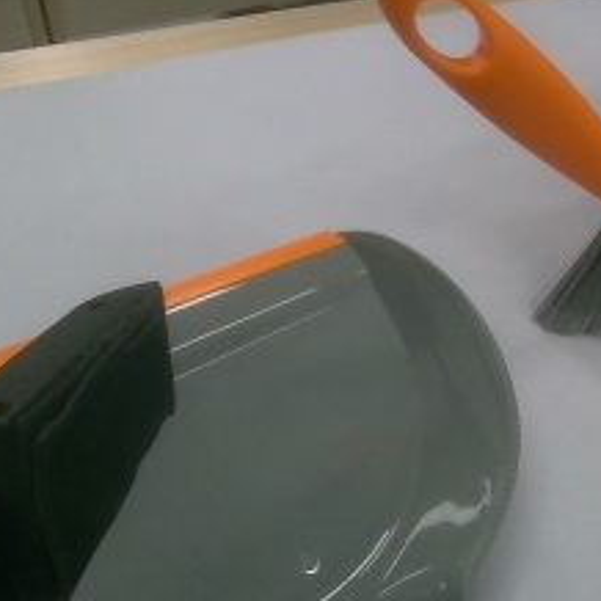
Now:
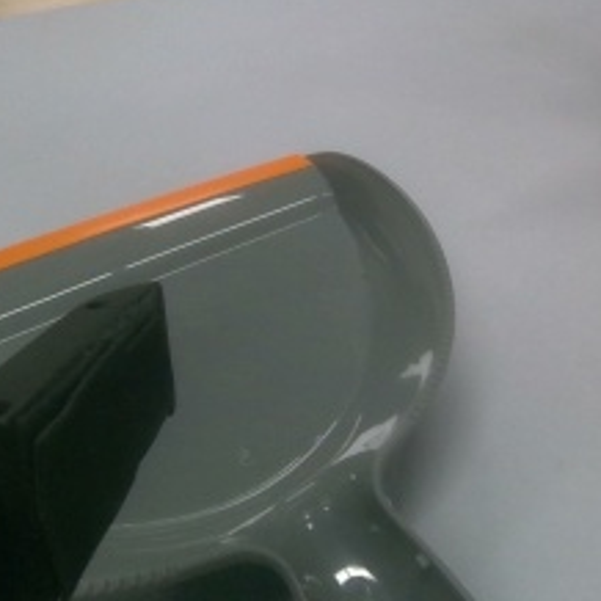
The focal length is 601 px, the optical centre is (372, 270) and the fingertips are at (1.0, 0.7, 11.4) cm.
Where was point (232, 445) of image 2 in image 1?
[293, 548]
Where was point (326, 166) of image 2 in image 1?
[359, 244]
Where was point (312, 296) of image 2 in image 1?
[359, 382]
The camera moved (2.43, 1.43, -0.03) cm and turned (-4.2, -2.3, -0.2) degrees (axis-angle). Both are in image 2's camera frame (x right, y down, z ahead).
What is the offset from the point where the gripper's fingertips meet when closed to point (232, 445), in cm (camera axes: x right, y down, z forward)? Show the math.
In image 1: (293, 548)
Lens distortion: small
Without the rotation = (293, 548) rotated by (4.2, 2.3, 0.2) degrees = (319, 495)
Disparity in x = 319 - 232 = 87 px
Pixels from centre = 319 - 372 = -53 px
Depth = (focal length × move right - pixels from centre × move ahead) / disparity = (601 × 2.43 - (-53) × (-0.03)) / 87 = (1460.43 - 1.59) / 87 = 1458.84 / 87 = 16.8 cm
Right of the camera = (x - centre x) × depth / focal length = (232 - 372) × 16.8 / 601 = -3.9 cm
Down from the camera = (y - centre y) × depth / focal length = (445 - 270) × 16.8 / 601 = 4.9 cm
Offset = (right, down, depth) - fingertips = (-3.9, 4.9, 16.8) - (1.0, 0.7, 11.4) = (-4.9, 4.2, 5.4) cm
Between the fingers? no
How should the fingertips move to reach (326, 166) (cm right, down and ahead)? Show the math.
In image 1: (359, 244)
Lens distortion: small
Without the rotation = (359, 244) rotated by (4.2, 2.3, 0.2) degrees = (383, 200)
Disparity in x = 383 - 326 = 57 px
Pixels from centre = 383 - 372 = 11 px
Depth = (focal length × move right - pixels from centre × move ahead) / disparity = (601 × 2.43 - 11 × (-0.03)) / 57 = (1460.43 - (-0.33)) / 57 = 1460.76 / 57 = 25.6 cm
Right of the camera = (x - centre x) × depth / focal length = (326 - 372) × 25.6 / 601 = -2.0 cm
Down from the camera = (y - centre y) × depth / focal length = (166 - 270) × 25.6 / 601 = -4.4 cm
Offset = (right, down, depth) - fingertips = (-2.0, -4.4, 25.6) - (1.0, 0.7, 11.4) = (-3.0, -5.1, 14.2) cm
Between the fingers? no
